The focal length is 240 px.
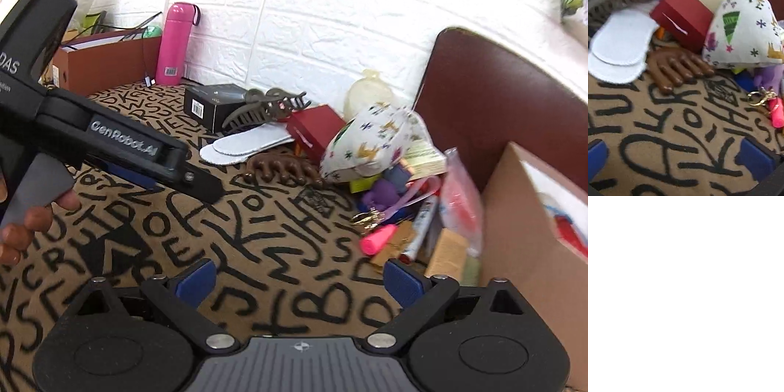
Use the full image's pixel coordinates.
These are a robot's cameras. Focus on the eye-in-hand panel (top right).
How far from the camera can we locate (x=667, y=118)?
218 mm

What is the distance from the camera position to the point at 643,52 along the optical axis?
9.75 inches

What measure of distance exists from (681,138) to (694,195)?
5.3cm

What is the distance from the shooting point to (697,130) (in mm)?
223

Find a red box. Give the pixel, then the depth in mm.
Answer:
[684,18], 286 mm

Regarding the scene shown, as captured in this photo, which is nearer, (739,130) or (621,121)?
(621,121)

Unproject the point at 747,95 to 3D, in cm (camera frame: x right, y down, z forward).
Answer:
(8.1, -0.3, 30.6)

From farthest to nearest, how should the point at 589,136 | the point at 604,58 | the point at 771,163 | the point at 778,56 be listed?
1. the point at 778,56
2. the point at 604,58
3. the point at 589,136
4. the point at 771,163

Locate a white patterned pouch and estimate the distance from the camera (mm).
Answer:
(745, 34), 263 mm

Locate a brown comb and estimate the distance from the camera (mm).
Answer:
[678, 69], 264 mm

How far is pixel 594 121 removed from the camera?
179mm

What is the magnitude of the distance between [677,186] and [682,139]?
0.155 feet

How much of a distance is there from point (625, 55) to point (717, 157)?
0.135 meters

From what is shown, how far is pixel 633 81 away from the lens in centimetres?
22.7

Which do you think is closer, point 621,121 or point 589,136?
point 589,136

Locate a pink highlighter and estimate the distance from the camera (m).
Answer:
(778, 115), 0.279 m

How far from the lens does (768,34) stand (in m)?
0.257

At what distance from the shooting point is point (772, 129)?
0.281m

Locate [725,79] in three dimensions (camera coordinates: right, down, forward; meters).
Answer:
(0.052, -0.024, 0.313)

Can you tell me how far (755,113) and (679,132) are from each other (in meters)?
0.121

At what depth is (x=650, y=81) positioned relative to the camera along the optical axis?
241 mm
